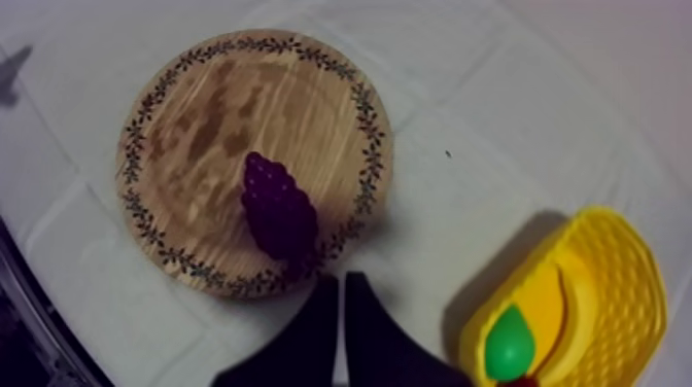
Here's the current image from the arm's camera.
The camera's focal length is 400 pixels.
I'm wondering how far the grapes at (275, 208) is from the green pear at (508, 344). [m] Approximately 0.242 m.
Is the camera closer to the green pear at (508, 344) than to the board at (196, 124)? Yes.
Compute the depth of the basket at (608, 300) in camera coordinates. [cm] 38.4 cm, roughly.
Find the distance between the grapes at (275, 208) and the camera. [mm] 347 mm from the camera.
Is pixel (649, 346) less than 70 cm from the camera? Yes.
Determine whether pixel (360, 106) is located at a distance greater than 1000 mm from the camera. No.
